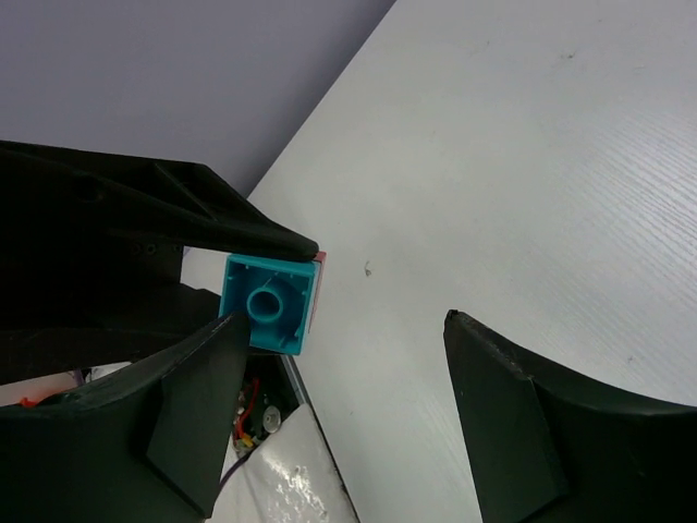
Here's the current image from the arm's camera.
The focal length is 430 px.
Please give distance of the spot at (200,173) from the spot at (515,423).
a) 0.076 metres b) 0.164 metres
b
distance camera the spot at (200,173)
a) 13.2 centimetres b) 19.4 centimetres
b
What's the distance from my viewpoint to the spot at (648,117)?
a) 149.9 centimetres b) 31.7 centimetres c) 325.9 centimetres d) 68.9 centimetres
b
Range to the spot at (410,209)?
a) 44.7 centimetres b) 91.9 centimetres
a
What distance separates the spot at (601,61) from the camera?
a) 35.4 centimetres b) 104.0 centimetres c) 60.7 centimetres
a
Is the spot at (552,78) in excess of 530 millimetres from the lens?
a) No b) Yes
a
